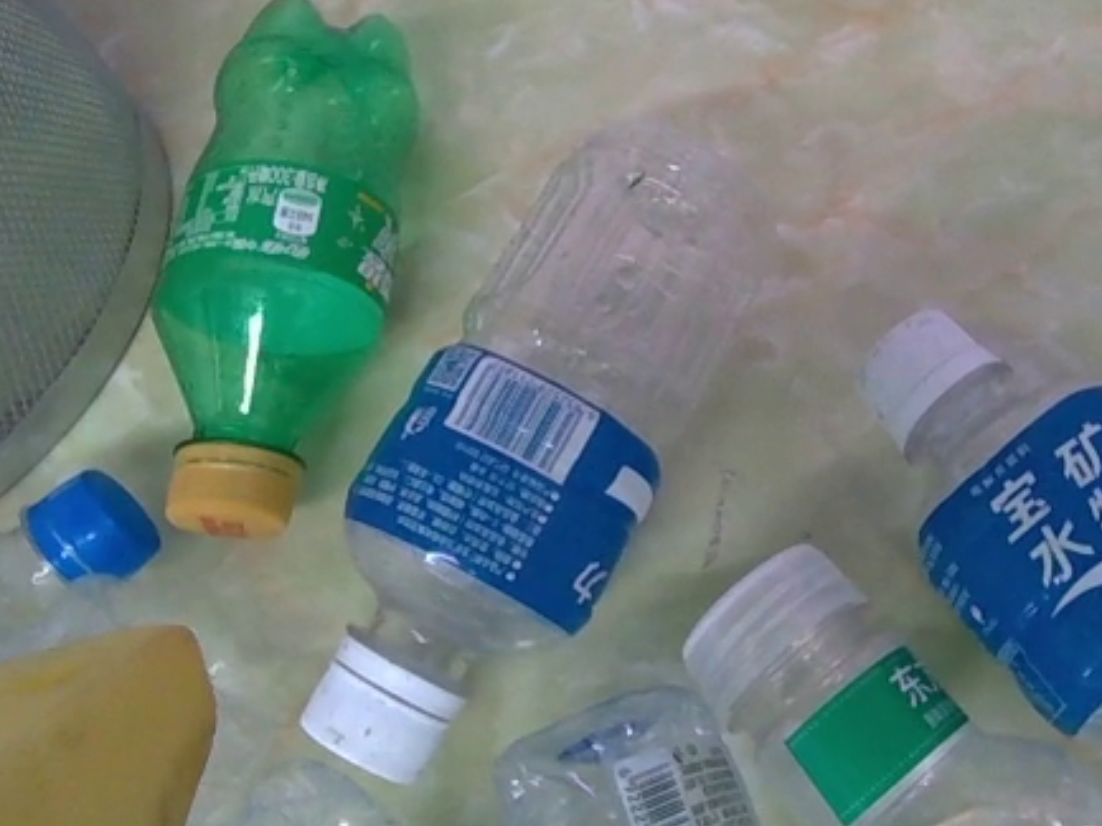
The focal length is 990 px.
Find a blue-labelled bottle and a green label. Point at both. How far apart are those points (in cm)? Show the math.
Blue-labelled bottle: at (496, 507), depth ≈ 20.9 cm
Green label: at (895, 715), depth ≈ 18.8 cm
Difference across the image ≈ 8.7 cm
Depth difference = 20.9 − 18.8 = 2.1 cm
Distance = √(difference across the image² + depth difference²) = √(8.7² + 2.1²) = 8.9 cm
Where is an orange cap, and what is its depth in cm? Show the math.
Pixel: (229, 486)
Edge pixels: (173, 479), (292, 503)
Size in the image = √((292 − 173)² + (503 − 479)²) = 121 px
Physical size ≈ 2.9 cm
Distance = focal length × physical size / size in the image = 990 × 2.9 / 121 = 23.7 cm
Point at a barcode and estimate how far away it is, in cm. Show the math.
Pixel: (511, 410)
Edge pixels: (465, 387), (582, 447)
Size in the image = √((582 − 465)² + (447 − 387)²) = 131 px
Physical size ≈ 2.9 cm
Distance = focal length × physical size / size in the image = 990 × 2.9 / 131 = 21.9 cm
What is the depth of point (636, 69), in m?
0.342
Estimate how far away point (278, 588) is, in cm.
27.2
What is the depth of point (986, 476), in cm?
19.7
